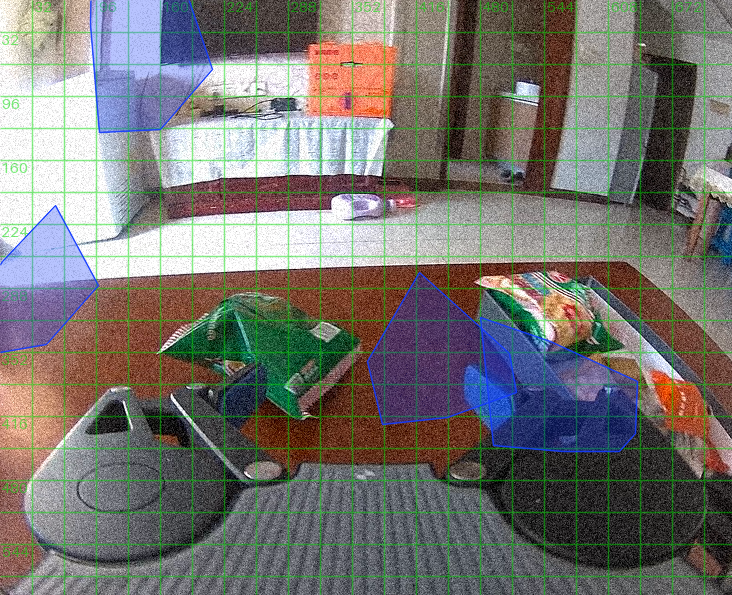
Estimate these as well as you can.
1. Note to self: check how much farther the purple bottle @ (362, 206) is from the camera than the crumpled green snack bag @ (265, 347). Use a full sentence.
Subtracting the depth of the crumpled green snack bag @ (265, 347) from that of the purple bottle @ (362, 206) gives 1.492m.
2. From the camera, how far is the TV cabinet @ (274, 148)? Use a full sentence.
The TV cabinet @ (274, 148) sits 1.593m from the camera.
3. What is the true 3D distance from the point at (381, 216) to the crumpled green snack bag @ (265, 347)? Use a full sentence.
The real-world distance between the point at (381, 216) and the crumpled green snack bag @ (265, 347) is approximately 1.672m.
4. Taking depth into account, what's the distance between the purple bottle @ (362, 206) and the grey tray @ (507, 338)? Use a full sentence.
The 3D distance between the purple bottle @ (362, 206) and the grey tray @ (507, 338) comes to 1.511m.
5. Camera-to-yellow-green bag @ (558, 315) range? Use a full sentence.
The distance from the camera to the yellow-green bag @ (558, 315) is 0.254m.
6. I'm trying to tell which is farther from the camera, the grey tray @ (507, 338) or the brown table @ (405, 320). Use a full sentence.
Between the grey tray @ (507, 338) and the brown table @ (405, 320), the more distant from the lens is the brown table.
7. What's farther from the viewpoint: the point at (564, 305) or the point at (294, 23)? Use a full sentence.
As for the point at (564, 305) and the point at (294, 23), the farther away is the point at (294, 23).
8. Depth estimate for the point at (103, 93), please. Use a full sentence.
The point at (103, 93) is at a depth of 1.079m.
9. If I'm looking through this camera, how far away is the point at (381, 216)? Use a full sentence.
The camera is separated from the point at (381, 216) by 1.823m.
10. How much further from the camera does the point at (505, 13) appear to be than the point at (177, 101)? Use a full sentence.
Compared with the point at (177, 101), the point at (505, 13) is farther from the lens by 0.881m.
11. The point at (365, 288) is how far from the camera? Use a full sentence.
From where the picture was taken, the point at (365, 288) is about 0.396m away.
